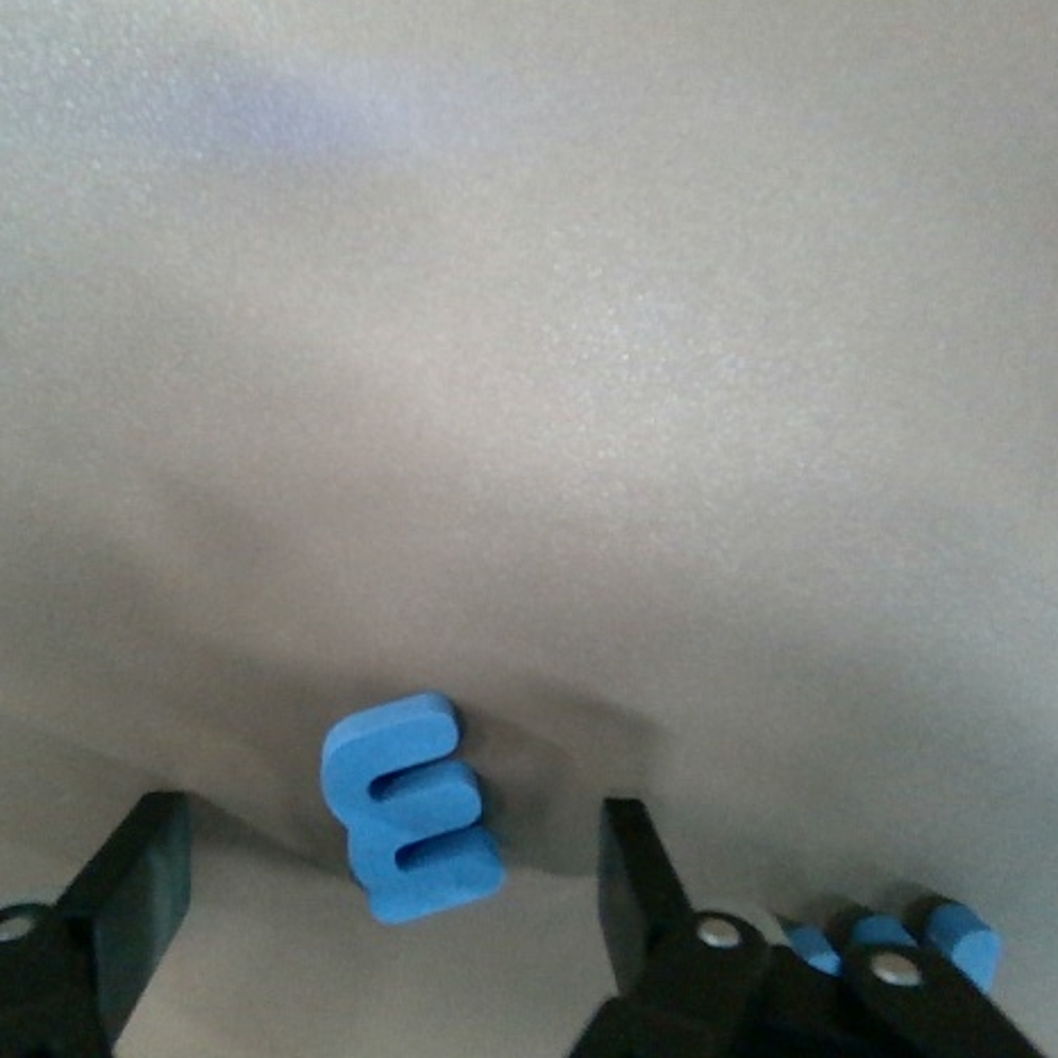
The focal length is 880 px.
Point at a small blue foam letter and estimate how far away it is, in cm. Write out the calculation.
Position in the image: (407, 802)
Endpoints: (347, 829), (478, 785)
Apparent size = sqrt((478 - 347)^2 + (829 - 785)^2) = 138 px
Real size ≈ 2.3 cm
Depth = focal length * real size / apparent size = 880 * 2.3 / 138 = 14.7 cm
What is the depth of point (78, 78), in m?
0.120
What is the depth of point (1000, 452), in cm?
14.5
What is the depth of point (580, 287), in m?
0.132
